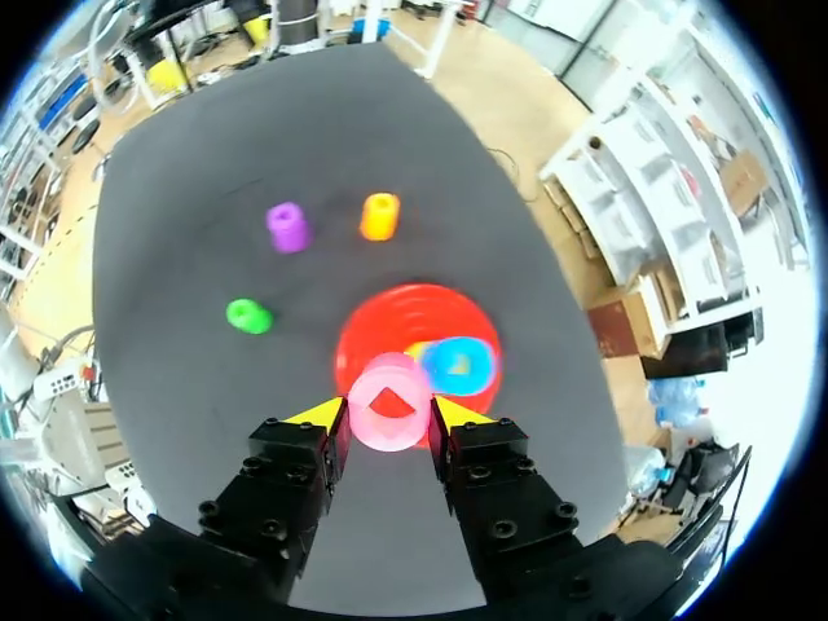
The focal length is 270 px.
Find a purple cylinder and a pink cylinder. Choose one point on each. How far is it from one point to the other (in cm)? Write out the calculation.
Purple cylinder: pixel (287, 227), depth ≈ 24.3 cm
Pink cylinder: pixel (388, 435), depth ≈ 11.3 cm
Offset across the image ≈ 16.8 cm
Depth offset = 24.3 − 11.3 = 13.0 cm
Distance = √(offset across the image² + depth offset²) = √(16.8² + 13.0²) = 21.2 cm
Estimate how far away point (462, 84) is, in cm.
149.2
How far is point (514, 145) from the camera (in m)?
1.398
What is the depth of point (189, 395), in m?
0.235
